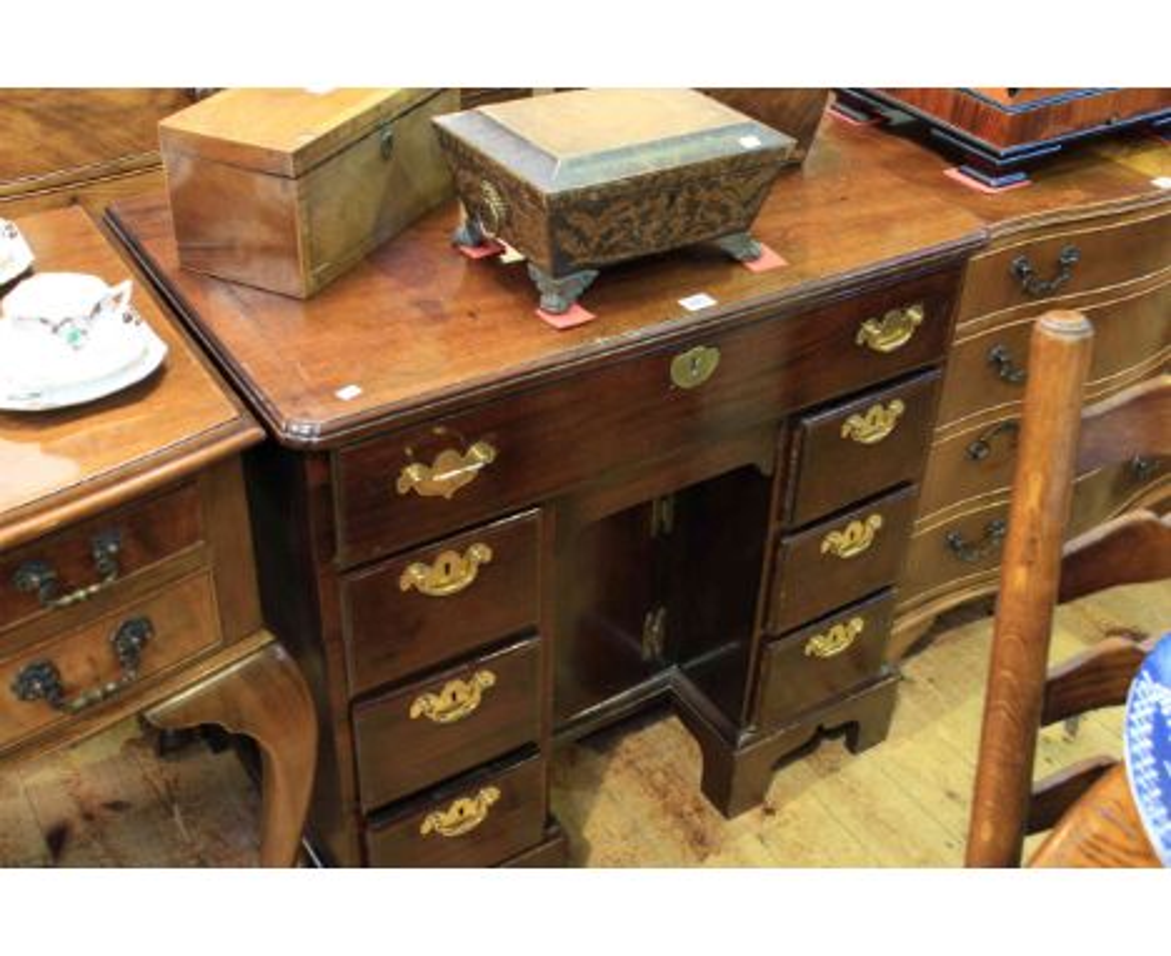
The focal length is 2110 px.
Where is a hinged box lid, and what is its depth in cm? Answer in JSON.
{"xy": [609, 136], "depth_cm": 190.9}
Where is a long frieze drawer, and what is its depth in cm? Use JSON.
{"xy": [631, 411], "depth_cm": 194.8}
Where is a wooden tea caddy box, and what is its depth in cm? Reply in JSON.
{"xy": [609, 178], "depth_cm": 186.4}
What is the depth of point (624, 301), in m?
1.943
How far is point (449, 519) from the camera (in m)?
1.886
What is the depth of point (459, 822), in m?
2.123
